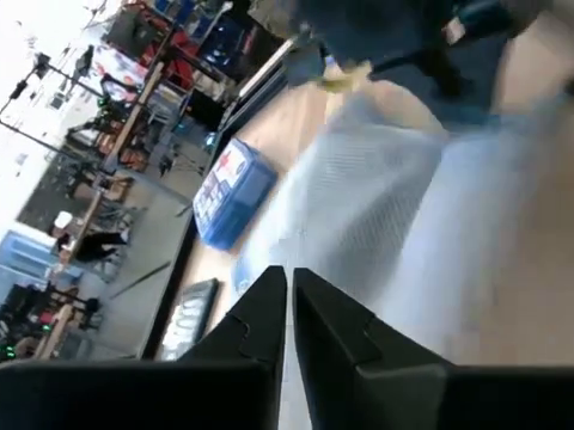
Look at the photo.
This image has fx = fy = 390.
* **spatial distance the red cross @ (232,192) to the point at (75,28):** 530 centimeters
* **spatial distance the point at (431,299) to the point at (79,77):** 505 centimeters
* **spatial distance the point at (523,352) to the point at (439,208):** 11 centimeters
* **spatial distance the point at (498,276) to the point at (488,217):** 4 centimeters
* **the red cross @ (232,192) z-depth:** 52 centimeters
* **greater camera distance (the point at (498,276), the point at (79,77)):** the point at (79,77)
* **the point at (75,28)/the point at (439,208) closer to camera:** the point at (439,208)
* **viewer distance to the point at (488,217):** 24 centimeters
